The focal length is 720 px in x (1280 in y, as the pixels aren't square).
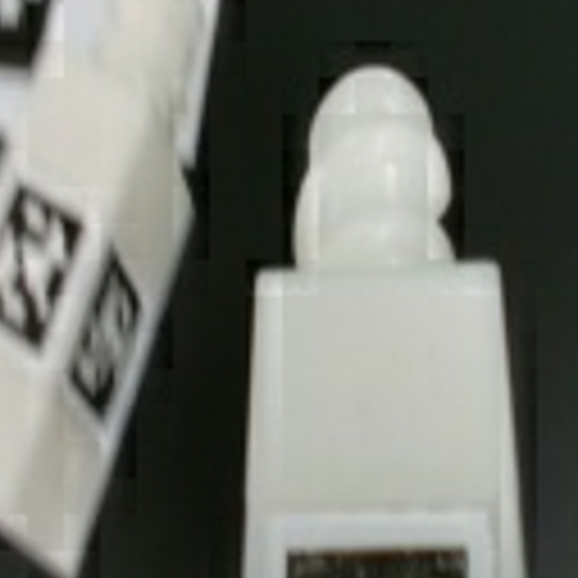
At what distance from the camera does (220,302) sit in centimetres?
17.6

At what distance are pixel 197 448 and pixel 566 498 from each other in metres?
0.084

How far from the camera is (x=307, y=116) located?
18.4 cm

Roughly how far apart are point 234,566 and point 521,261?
7.8 centimetres

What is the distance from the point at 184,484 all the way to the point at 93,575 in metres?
0.024

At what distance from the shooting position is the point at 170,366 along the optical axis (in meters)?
0.175

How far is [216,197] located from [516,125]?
0.075 metres

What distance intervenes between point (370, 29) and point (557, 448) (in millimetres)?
75

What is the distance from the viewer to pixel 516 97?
0.176m

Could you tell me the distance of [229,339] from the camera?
0.570 feet

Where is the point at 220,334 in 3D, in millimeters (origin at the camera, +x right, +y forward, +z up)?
(-16, 174, -6)

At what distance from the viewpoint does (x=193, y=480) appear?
0.168 metres

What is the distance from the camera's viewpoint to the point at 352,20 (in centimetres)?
18.8

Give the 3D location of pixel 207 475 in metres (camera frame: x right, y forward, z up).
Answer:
(-0.019, 0.168, -0.025)

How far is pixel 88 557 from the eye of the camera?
0.168 meters

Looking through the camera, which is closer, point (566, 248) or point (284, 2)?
point (566, 248)

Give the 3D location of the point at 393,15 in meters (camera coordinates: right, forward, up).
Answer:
(0.027, 0.186, 0.039)

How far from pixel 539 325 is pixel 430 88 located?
0.043 metres

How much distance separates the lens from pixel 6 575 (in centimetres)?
17.0

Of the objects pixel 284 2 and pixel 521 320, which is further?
pixel 284 2
